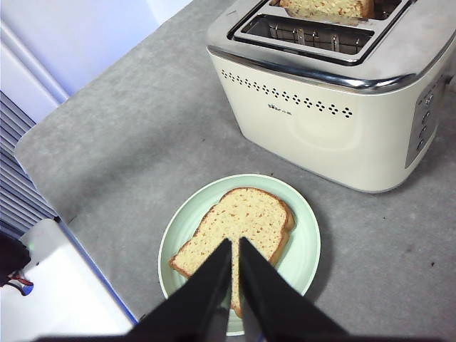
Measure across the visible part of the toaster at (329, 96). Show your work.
Physical span ~ 23.8 cm
Edge pixels: (226, 96), (441, 96)
Span in the image = 441 - 226 = 215 px
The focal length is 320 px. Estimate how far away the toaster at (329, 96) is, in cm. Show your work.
Distance from the camera = focal length * physical span / span in the image = 320 * 23.8 / 215 = 35.4 cm
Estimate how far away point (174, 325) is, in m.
0.068
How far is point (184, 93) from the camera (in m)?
0.641
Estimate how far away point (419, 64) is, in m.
0.257
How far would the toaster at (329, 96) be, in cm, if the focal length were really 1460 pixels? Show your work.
Distance from the camera = focal length * physical span / span in the image = 1460 * 23.8 / 215 = 161.6 cm
